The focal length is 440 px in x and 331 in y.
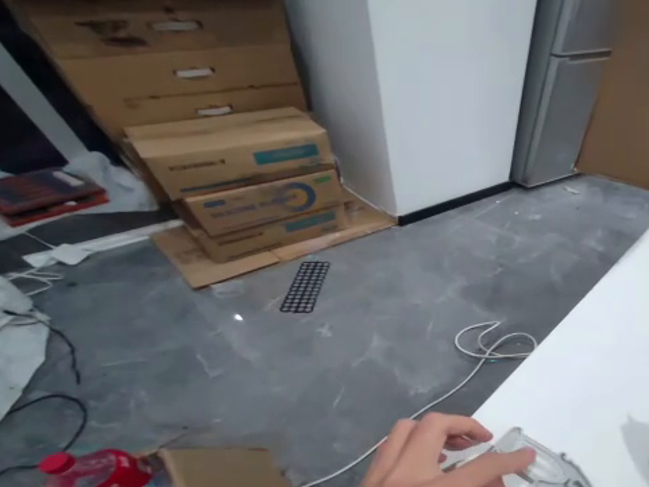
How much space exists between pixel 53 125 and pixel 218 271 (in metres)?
0.740

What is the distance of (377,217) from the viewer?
1.791m

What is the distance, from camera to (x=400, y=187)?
1.683 m

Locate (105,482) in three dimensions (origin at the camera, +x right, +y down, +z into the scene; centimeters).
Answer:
(-28.6, 42.9, 64.8)

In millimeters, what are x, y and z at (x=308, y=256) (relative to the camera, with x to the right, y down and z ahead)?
(-48, 63, 1660)

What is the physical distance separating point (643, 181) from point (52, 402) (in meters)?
1.459

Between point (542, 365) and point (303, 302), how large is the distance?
3.723ft

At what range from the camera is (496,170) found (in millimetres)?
1830

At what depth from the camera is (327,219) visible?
5.427 feet

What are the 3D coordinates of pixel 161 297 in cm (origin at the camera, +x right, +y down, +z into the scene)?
(-47.7, 23.8, 158.8)

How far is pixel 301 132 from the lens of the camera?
1.463 meters

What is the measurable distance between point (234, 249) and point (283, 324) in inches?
16.57

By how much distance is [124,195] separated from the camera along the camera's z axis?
174.4 cm

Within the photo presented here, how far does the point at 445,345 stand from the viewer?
1147 millimetres

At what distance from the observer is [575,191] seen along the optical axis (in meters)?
1.889

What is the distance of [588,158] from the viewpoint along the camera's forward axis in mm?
610

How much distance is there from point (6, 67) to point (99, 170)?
361mm
